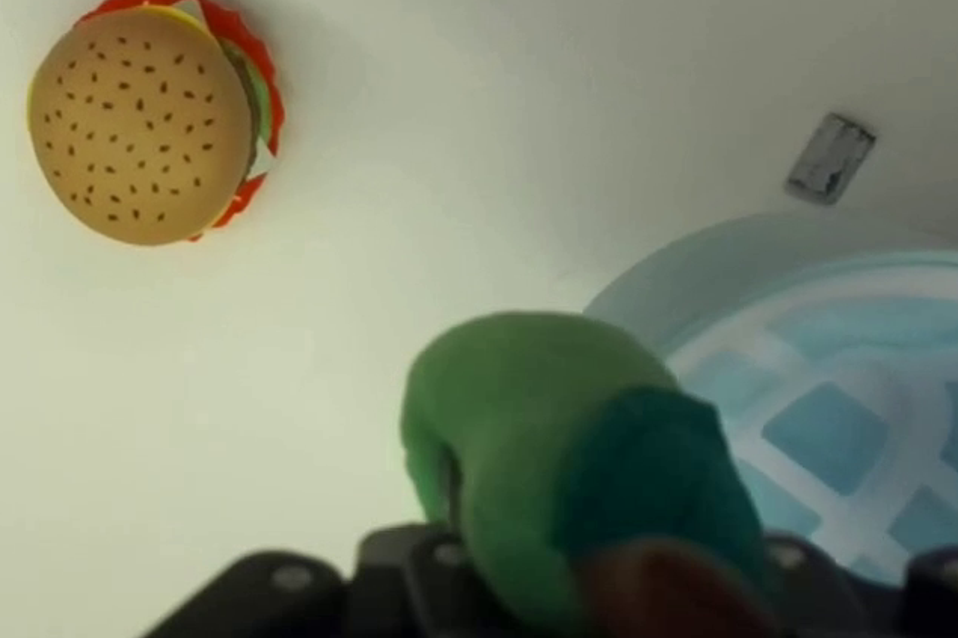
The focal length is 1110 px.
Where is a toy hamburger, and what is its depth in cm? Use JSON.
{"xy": [151, 97], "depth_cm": 30.9}
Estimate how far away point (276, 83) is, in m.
0.363
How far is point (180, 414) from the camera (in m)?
0.399
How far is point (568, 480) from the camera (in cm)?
13.0
